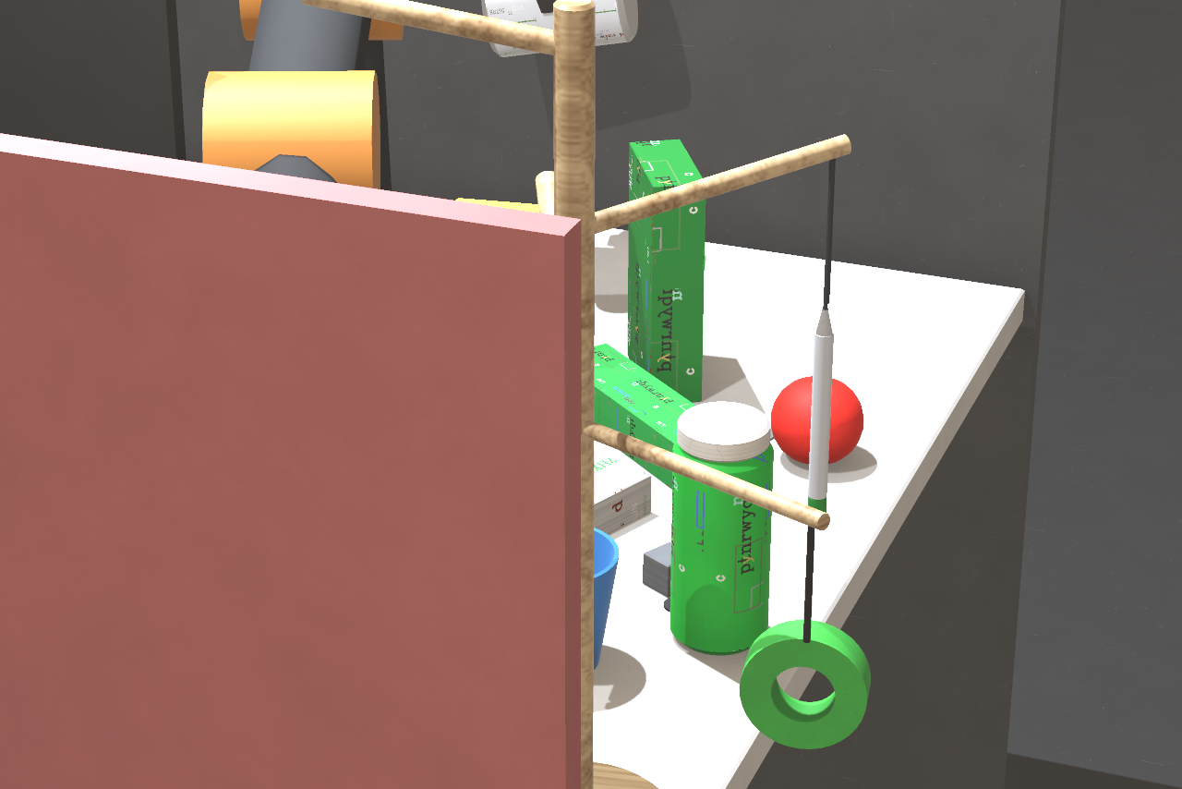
Depth-wise, of the jar near (720, 531) and the box near (666, 271), the nearer is the jar.
The camera is separated from the pen near (821, 412) by 1.54 metres.
Comparing how far point (39, 350) and point (970, 200) are from the camera, the farther is point (970, 200).
As far as I can tell, point (842, 502) is 1.95 metres from the camera.
Point (707, 238) is at a depth of 2.36 metres.
Between the pen near (821, 412) and the box near (666, 271), the distance is 0.51 metres.
The straight-line distance between point (842, 502) and the jar near (720, 531) is 0.25 metres.
